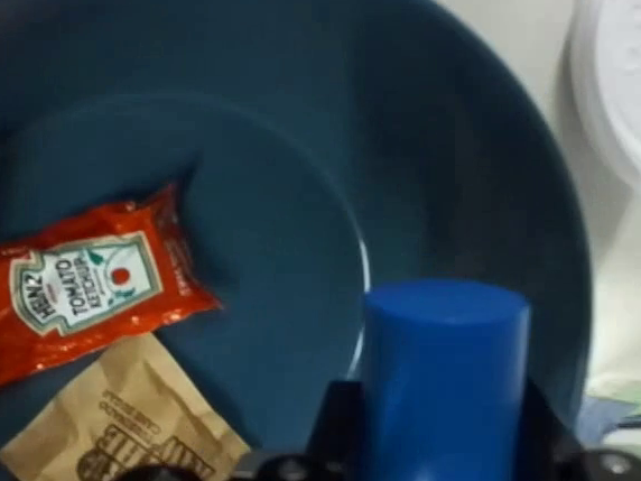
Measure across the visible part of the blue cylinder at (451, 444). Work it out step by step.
True size ≈ 2.7 cm
Edges: (369, 438), (515, 449)
Apparent size = √((515 − 369)² + (449 − 438)²) = 146 px
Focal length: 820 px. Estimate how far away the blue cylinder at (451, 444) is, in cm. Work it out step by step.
Distance = focal length × true size ÷ apparent size = 820 × 2.7 ÷ 146 = 15.2 cm
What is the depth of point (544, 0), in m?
0.221
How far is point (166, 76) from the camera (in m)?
0.191
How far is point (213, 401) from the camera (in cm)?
22.7
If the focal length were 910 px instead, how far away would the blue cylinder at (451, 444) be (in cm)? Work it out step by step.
Distance = focal length × true size ÷ apparent size = 910 × 2.7 ÷ 146 = 16.8 cm
